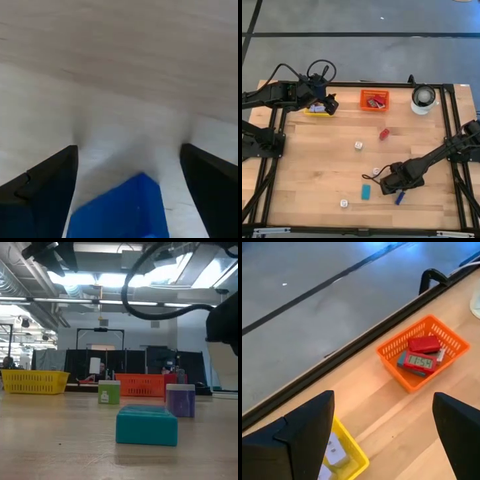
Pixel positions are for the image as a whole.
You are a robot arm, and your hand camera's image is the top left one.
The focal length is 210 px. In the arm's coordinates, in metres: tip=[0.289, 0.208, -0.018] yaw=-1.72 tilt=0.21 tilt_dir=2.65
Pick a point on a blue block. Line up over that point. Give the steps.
Blue block: at (117, 211)
Where the gripper would land: (133, 153)
Offset right in the picture ~ -0.007 m
Offset up in the picture ~ -0.019 m
Picture right, in the arm's axes = (cos(yaw), sin(yaw)) = (cos(-1.72), sin(-1.72)) = (-0.149, -0.989)
Picture up, in the arm's axes = (-sin(yaw), cos(yaw)) = (0.989, -0.149)
Move = offset right * picture right + offset up * picture up = -0.007 * (-0.149, -0.989) + (-0.019) * (0.989, -0.149) = (-0.018, 0.010) m
Goal = tip + move = (0.289, 0.208) + (-0.018, 0.010) = (0.271, 0.218) m
Distance to move = sqrt((-0.018)**2 + 0.010**2) = 0.021 m
Lined up to begin with (within 0.02 m)? 0.021 >= 0.02, so no
